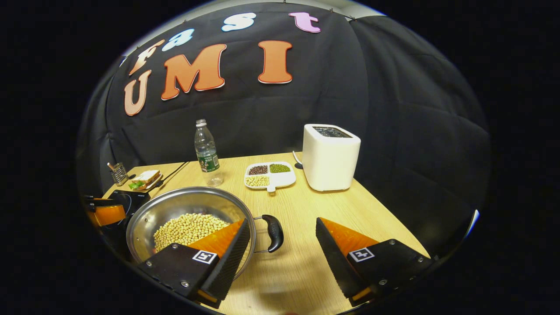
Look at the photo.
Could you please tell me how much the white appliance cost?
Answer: I can't tell from the photo.
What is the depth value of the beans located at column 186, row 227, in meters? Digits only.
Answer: 0.207
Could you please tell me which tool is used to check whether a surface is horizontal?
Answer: A spirit level
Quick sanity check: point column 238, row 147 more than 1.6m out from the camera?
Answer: nope
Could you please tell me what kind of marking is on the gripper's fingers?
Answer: Black-and-white square tags
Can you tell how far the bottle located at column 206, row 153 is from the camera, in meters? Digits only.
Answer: 0.362
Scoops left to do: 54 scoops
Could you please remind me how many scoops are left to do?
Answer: 54 scoops
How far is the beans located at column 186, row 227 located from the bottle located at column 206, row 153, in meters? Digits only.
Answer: 0.240
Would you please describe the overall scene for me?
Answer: A gripper with orange and black fingers reaches over a light wooden table in front of a black curtain. On the table are a metal pan, a bottle, a white divided dish and a white appliance. Colourful letters hang on the curtain above.
